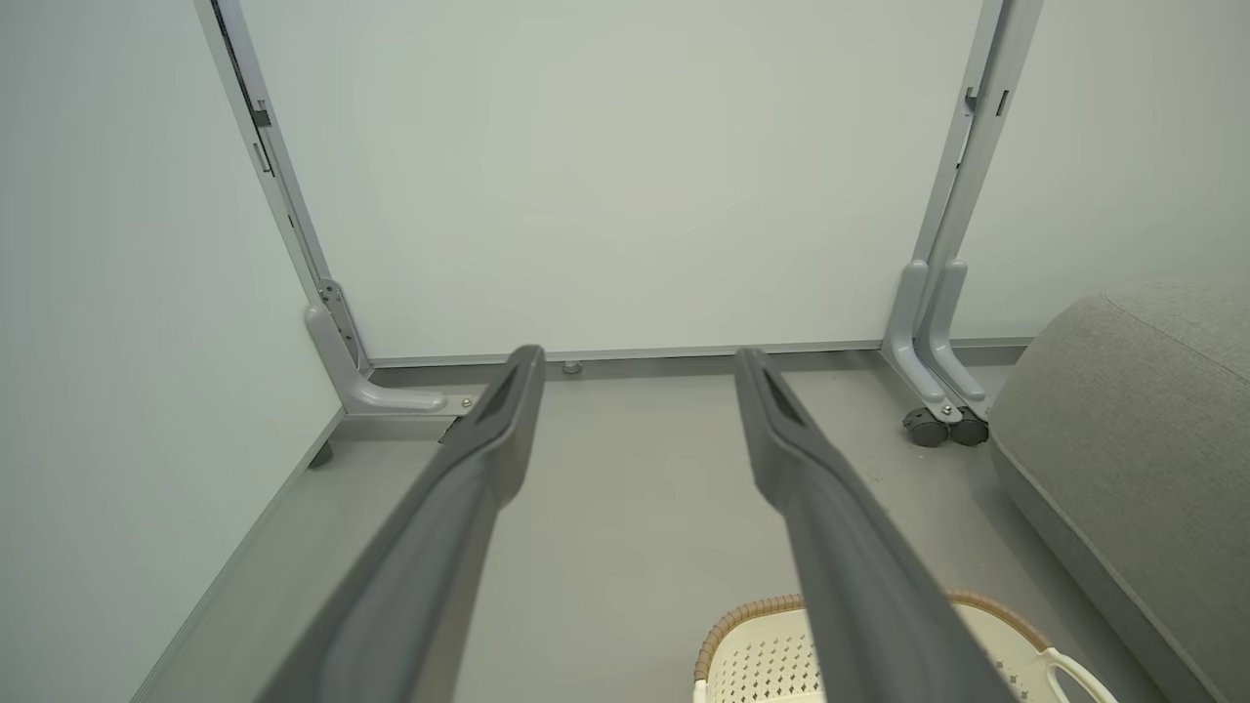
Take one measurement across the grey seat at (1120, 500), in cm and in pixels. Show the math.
Real size ≈ 36.0 cm
Edge pixels: (1120, 289), (1120, 637)
Size in the image = 637 - 289 = 348 px
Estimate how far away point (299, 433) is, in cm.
63.4
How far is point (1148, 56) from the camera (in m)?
0.63
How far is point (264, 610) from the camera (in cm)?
56.1
